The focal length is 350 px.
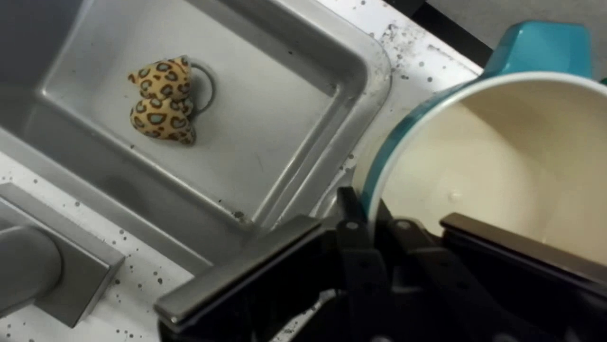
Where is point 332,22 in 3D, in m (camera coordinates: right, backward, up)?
(0.018, -0.213, 0.091)

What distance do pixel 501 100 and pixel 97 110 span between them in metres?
0.304

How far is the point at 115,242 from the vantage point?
0.792 ft

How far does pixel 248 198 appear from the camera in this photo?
0.306 m

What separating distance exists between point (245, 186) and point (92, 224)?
0.385 ft

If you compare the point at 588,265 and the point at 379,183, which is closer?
the point at 588,265

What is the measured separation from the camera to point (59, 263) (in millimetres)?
224

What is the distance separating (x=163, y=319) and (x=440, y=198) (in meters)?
0.152

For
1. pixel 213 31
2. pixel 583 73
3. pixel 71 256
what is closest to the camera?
pixel 583 73

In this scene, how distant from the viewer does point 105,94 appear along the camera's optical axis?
29.8 centimetres

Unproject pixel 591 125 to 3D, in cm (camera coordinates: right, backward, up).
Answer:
(11.9, -14.4, 1.9)

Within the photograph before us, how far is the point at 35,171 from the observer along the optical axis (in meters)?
0.235

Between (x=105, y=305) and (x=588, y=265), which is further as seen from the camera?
(x=105, y=305)

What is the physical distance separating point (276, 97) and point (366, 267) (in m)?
0.221

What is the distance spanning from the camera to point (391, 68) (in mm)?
216

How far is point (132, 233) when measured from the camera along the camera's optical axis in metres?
0.238

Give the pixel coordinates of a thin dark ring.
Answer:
(212,87)

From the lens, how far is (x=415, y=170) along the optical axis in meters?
0.186
